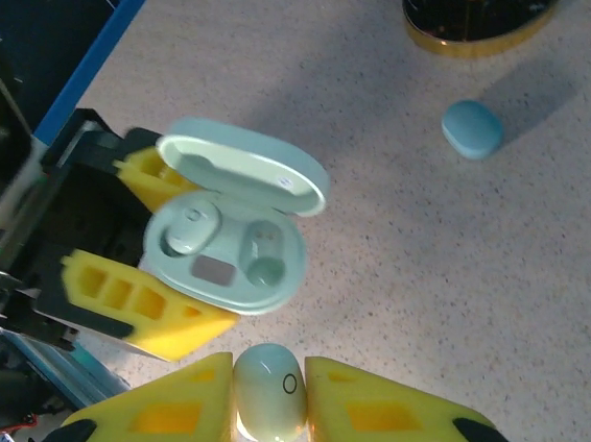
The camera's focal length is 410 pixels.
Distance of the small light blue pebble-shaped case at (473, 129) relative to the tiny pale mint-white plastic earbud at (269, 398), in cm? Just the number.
37.0
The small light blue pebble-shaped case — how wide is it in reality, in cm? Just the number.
6.0
